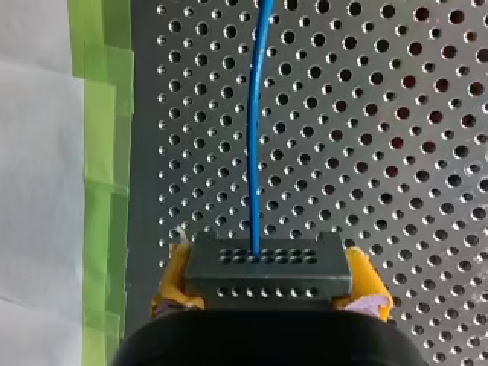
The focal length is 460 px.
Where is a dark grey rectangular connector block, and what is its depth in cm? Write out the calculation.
Location: (296, 278)
Opposite edges: (186, 270), (348, 270)
Size in pixels = 348 − 186 = 162 px
Real size ≈ 4.0 cm
Depth = focal length × real size ÷ size in pixels = 460 × 4.0 ÷ 162 = 11.4 cm
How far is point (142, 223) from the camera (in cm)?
38.1
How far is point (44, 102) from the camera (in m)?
0.368
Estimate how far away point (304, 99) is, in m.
0.313
